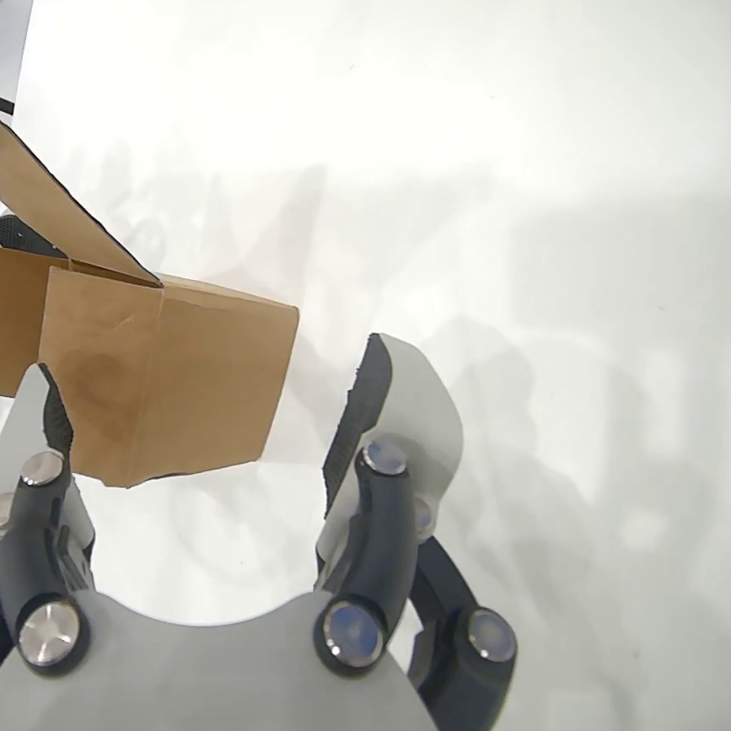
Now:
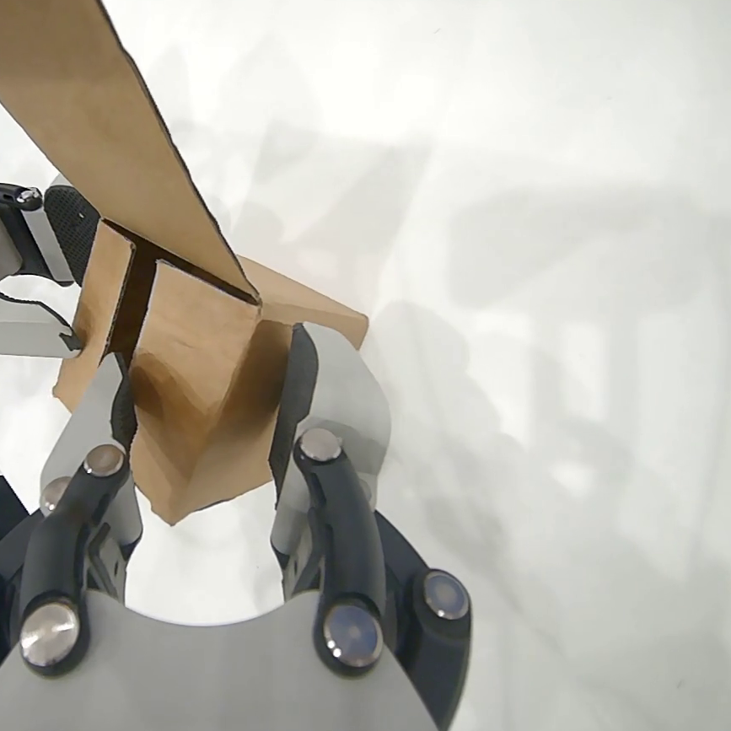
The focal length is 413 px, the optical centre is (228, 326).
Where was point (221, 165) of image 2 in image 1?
[186, 201]
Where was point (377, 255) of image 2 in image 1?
[302, 261]
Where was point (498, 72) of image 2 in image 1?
[380, 96]
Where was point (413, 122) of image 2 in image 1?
[321, 147]
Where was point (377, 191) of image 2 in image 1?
[298, 207]
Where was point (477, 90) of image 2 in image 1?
[365, 113]
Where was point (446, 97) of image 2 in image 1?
[343, 122]
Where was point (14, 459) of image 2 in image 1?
hidden
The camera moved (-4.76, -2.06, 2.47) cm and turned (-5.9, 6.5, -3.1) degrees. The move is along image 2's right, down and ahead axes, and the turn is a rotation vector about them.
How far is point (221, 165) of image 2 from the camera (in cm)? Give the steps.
In image 1: (186, 201)
Lens distortion: small
Corrected for the turn = (186, 201) rotated by (5.9, -6.5, 3.1) degrees = (144, 147)
Shift in x = 144 − 221 = -77 px
Pixels from centre = 144 − 228 = -84 px
Depth = (focal length × move right − pixels from centre × move ahead) / shift = (413 × (-4.76) − (-84) × 2.47) / (-77) = (-1965.88 − (-207.48)) / (-77) = -1758.4 / (-77) = 22.8 cm
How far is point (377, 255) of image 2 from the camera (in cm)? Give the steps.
In image 1: (302, 261)
Lens distortion: small
Corrected for the turn = (302, 261) rotated by (5.9, -6.5, 3.1) degrees = (260, 221)
Shift in x = 260 − 377 = -117 px
Pixels from centre = 260 − 228 = 32 px
Depth = (focal length × move right − pixels from centre × move ahead) / shift = (413 × (-4.76) − 32 × 2.47) / (-117) = (-1965.88 − 79.04) / (-117) = -2044.92 / (-117) = 17.5 cm
